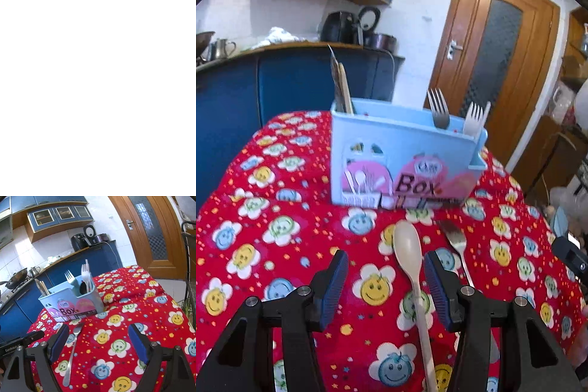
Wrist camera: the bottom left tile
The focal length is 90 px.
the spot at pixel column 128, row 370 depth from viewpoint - 9.8 centimetres
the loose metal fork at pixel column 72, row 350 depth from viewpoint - 17.0 centimetres
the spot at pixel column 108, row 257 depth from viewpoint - 132.2 centimetres
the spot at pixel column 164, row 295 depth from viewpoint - 19.9 centimetres
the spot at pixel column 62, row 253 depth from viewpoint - 131.0 centimetres
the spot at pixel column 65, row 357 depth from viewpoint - 16.0 centimetres
